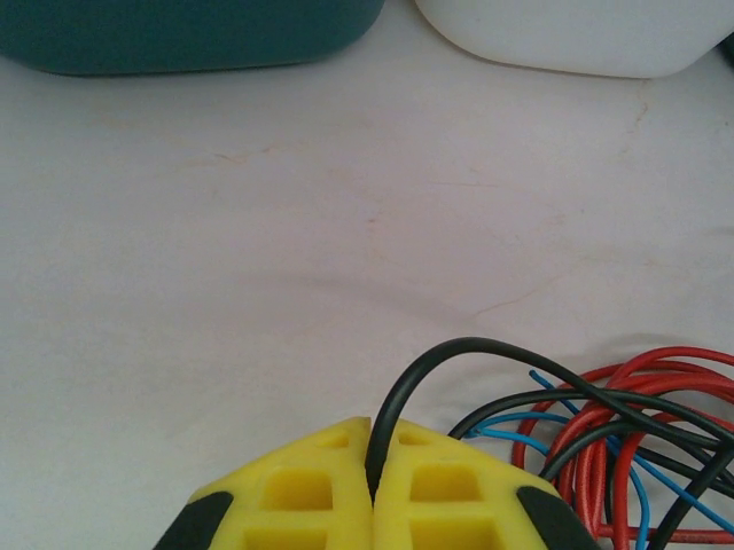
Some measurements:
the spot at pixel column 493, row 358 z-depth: 139mm
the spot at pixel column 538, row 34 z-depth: 165mm
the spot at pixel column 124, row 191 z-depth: 133mm
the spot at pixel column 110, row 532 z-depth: 103mm
